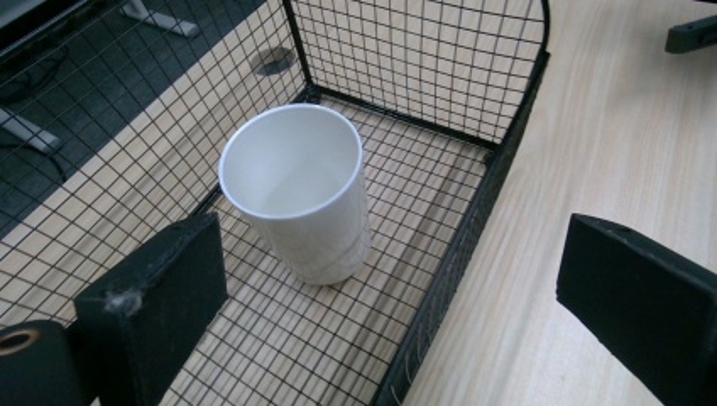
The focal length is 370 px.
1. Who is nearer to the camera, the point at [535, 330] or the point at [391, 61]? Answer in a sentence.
Depth-wise, of the point at [535, 330] and the point at [391, 61], the nearer is the point at [535, 330].
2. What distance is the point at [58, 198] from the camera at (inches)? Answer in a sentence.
The camera is separated from the point at [58, 198] by 12.9 in.
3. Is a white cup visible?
Yes
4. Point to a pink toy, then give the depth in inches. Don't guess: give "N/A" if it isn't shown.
N/A
